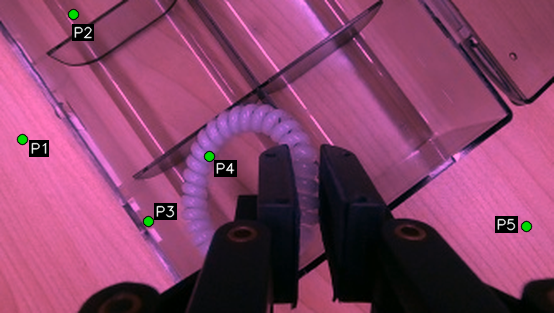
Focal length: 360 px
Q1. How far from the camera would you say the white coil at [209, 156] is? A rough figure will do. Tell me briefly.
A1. It's about 108 millimeters away.

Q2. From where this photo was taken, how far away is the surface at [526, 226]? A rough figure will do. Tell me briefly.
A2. Roughly 164 millimeters from the viewpoint.

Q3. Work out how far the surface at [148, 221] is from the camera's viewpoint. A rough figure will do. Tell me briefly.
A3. Roughly 160 millimeters.

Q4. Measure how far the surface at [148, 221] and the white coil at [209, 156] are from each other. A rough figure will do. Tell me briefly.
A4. About 70 millimeters, straight-line.

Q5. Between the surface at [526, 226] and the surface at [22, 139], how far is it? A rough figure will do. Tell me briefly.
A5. About 231 millimeters, straight-line.

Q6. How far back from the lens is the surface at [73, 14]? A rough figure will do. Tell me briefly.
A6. It's about 161 millimeters away.

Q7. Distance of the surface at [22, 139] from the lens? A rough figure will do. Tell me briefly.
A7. About 160 millimeters.

